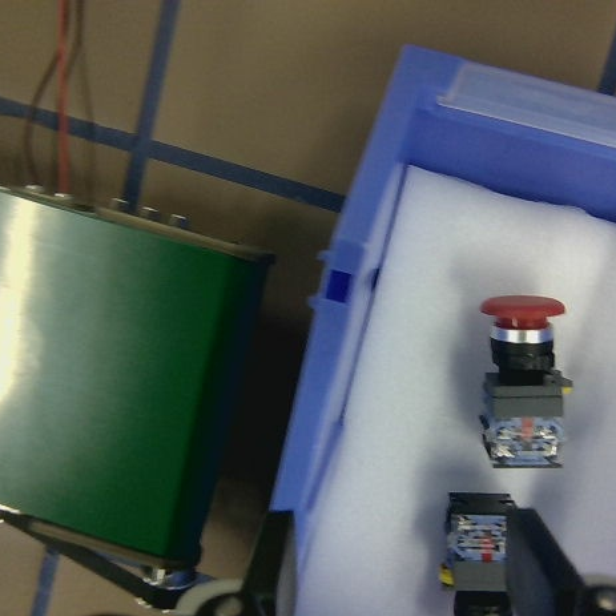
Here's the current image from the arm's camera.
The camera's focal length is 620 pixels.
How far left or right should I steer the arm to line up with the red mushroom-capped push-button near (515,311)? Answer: It comes to 60 mm to the right.
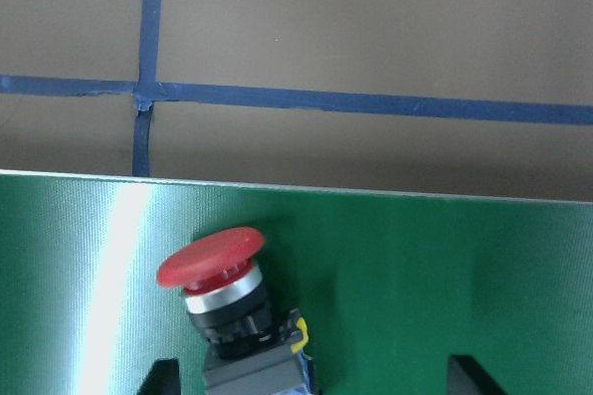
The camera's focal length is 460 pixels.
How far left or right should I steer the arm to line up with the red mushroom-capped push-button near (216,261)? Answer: It comes to 32 mm to the left.
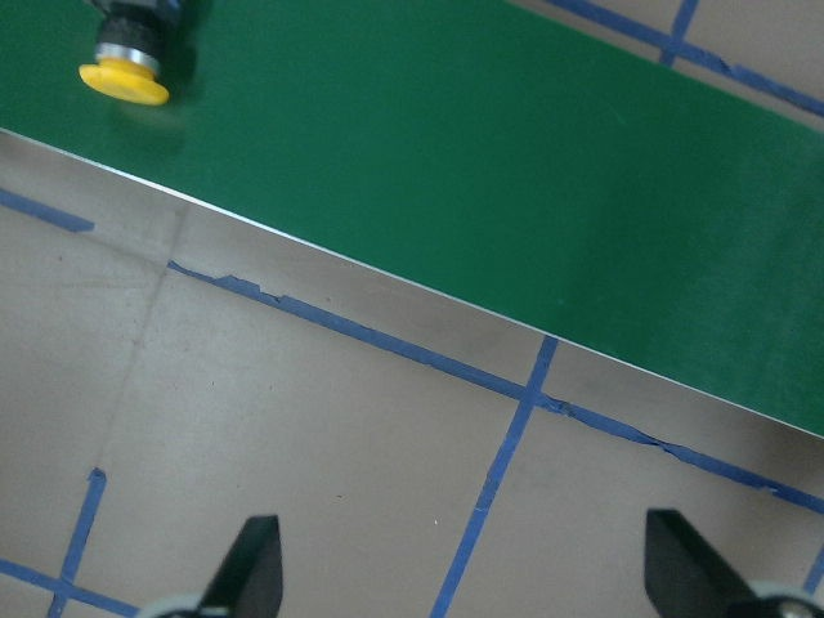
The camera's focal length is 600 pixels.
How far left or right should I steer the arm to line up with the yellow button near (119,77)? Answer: It comes to 153 mm to the left.
